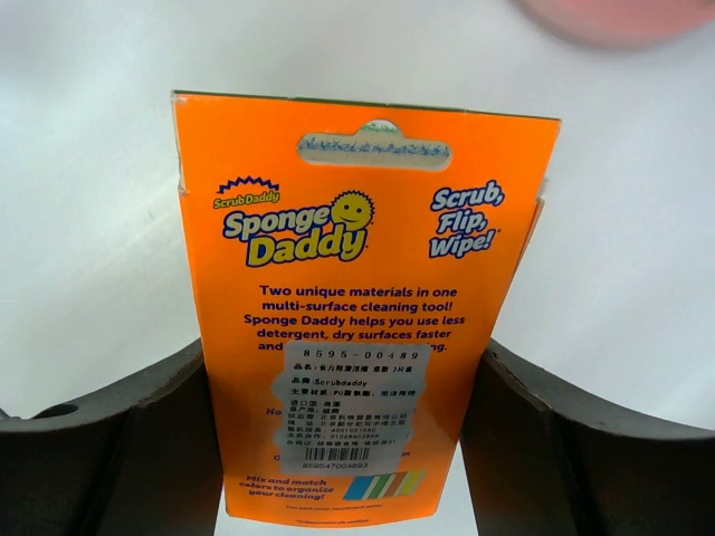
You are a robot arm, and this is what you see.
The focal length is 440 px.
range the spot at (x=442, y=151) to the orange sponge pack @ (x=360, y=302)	35 mm
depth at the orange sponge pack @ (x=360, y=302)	94 mm
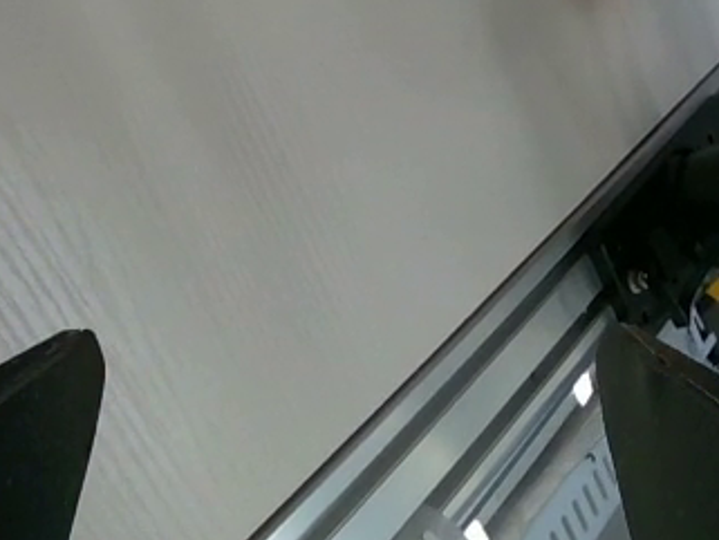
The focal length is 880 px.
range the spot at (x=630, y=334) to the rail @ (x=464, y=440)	243 mm
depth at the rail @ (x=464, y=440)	372 mm
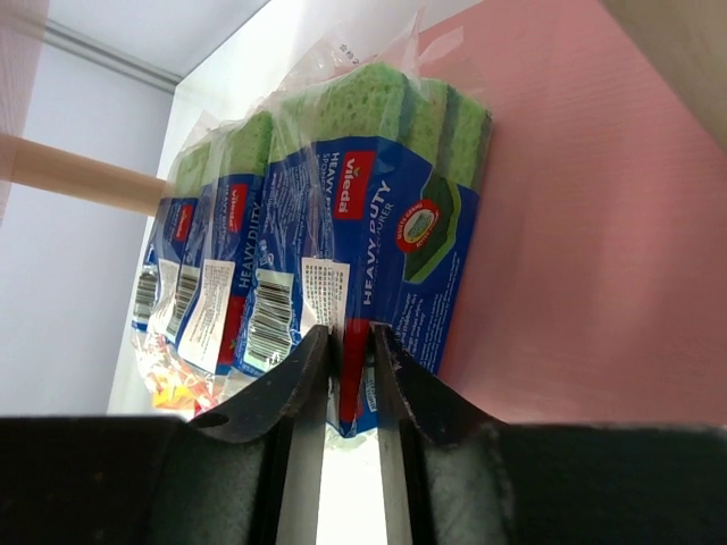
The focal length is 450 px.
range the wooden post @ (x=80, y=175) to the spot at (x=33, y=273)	560 mm
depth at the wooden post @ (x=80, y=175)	306 mm
